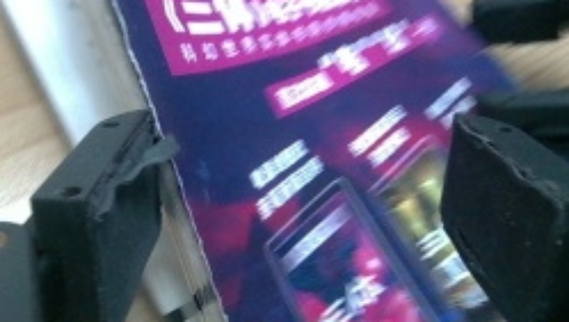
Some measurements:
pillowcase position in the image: Not visible
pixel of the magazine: 325,181
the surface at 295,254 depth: 12 centimetres
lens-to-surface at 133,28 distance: 13 centimetres
